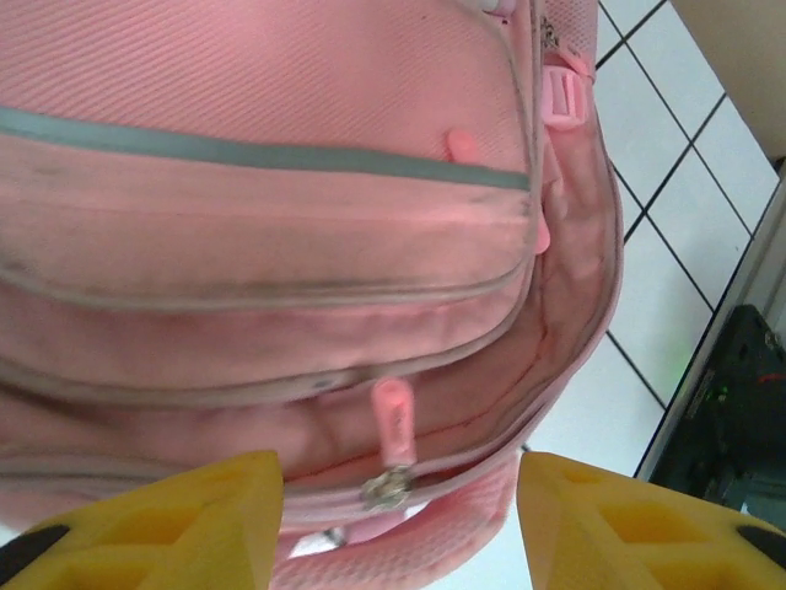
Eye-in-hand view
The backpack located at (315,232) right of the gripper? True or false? False
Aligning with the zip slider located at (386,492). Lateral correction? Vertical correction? Jog 0 centimetres to the left and 5 centimetres down.
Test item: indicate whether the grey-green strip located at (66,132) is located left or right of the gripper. My answer: left.
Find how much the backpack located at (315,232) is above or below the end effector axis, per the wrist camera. It's 2 centimetres up.
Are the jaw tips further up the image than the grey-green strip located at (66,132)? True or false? False.
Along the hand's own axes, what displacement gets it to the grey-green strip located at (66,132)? The hand-frame displacement from the fingertips to the grey-green strip located at (66,132) is 10 centimetres to the left, 5 centimetres up and 8 centimetres forward.
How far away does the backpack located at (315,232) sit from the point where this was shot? It's 17 centimetres away.
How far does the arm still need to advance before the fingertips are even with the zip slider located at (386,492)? About 4 centimetres along the axis.
